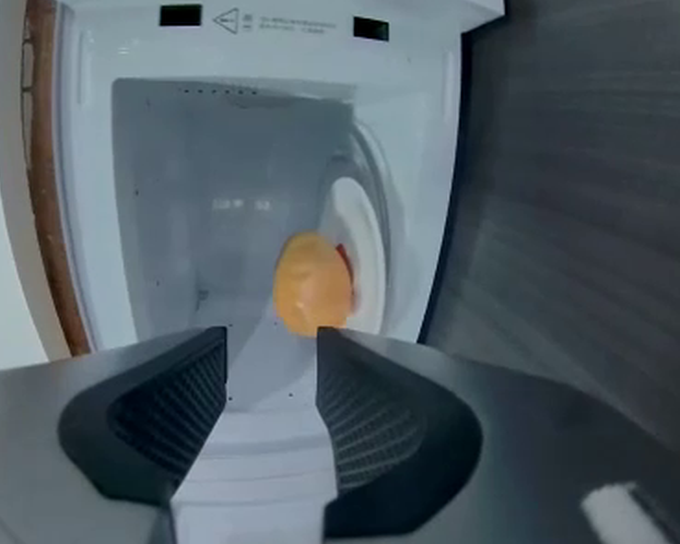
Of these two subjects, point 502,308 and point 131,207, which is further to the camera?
point 502,308

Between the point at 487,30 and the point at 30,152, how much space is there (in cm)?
86.4

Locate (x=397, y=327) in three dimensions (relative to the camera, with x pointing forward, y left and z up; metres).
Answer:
(0.247, -0.048, -0.047)

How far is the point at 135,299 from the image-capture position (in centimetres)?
15.6

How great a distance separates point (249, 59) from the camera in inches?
4.20

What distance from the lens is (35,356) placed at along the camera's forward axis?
1.635ft

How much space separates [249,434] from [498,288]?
0.780 feet

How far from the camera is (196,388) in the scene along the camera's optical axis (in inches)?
3.57

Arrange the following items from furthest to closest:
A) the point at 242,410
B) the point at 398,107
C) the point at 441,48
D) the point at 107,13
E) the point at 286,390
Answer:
the point at 286,390 → the point at 242,410 → the point at 398,107 → the point at 441,48 → the point at 107,13

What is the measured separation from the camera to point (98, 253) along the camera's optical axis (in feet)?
0.410

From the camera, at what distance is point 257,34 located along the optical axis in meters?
0.101

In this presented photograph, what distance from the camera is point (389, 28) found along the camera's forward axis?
0.397ft

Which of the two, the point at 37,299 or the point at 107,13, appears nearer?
the point at 107,13

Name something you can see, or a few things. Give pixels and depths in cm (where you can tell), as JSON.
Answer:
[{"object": "food", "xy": [314, 279]}, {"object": "pale plate", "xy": [360, 212], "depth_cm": 25.5}]

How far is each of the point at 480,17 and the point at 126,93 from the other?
0.208m

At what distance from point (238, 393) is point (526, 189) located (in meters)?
0.299

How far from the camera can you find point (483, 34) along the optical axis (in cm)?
13.6

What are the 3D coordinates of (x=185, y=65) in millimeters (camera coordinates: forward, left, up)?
(96, 73, 99)
